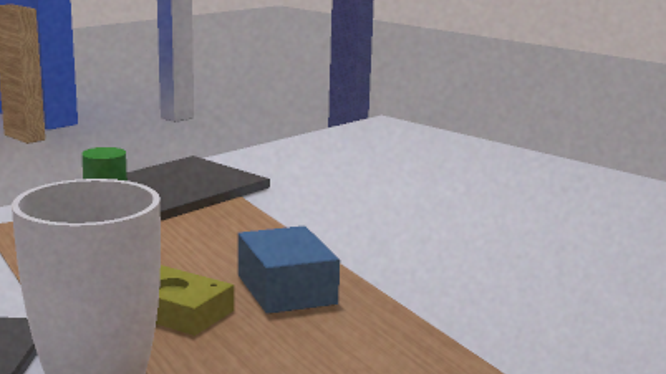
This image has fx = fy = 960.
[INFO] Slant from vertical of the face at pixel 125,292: 3 deg
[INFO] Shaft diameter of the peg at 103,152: 3.6 cm
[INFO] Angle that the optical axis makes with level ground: 18 deg
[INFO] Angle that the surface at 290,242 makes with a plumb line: 90 deg
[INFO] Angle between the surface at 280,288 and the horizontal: 90 deg
